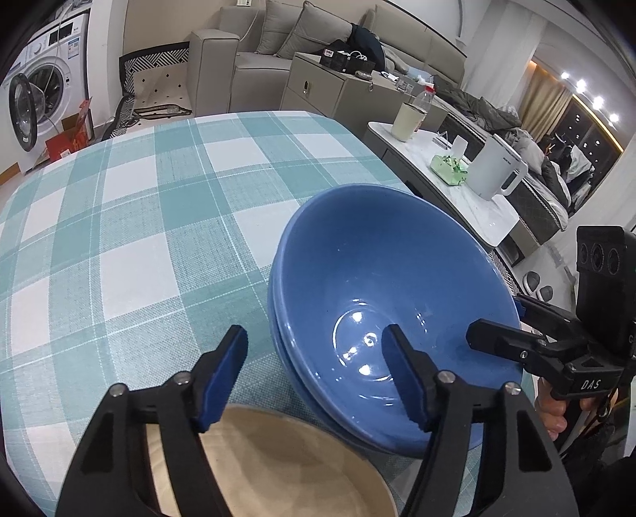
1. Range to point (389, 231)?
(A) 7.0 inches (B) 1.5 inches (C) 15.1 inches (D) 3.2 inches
(A)
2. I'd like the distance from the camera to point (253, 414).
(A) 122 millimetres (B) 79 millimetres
(A)
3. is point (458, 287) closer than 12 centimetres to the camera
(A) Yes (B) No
(B)
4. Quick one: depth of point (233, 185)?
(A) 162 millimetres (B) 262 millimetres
(B)
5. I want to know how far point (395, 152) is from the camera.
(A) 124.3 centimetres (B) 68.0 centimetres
(B)
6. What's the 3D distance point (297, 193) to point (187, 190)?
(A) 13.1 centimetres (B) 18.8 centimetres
(A)
